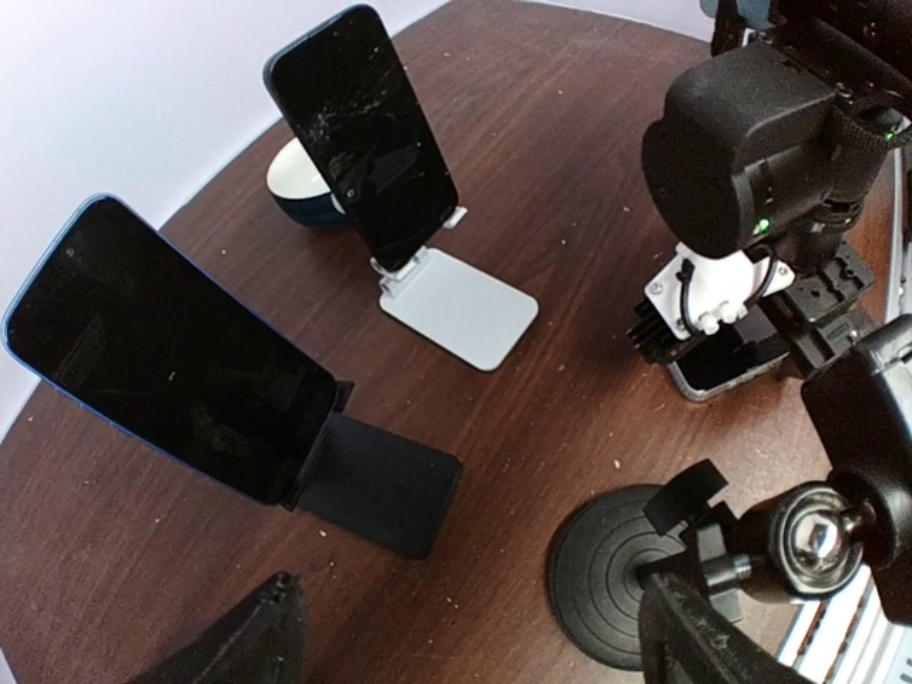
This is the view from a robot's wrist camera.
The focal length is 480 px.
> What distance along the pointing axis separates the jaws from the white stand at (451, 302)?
Roughly 27.4 cm
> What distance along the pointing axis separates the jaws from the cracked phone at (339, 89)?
Roughly 17.4 cm
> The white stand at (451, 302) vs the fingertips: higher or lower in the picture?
Higher
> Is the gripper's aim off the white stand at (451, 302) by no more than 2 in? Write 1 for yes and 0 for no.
1
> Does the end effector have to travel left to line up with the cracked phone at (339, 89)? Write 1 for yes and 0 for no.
1
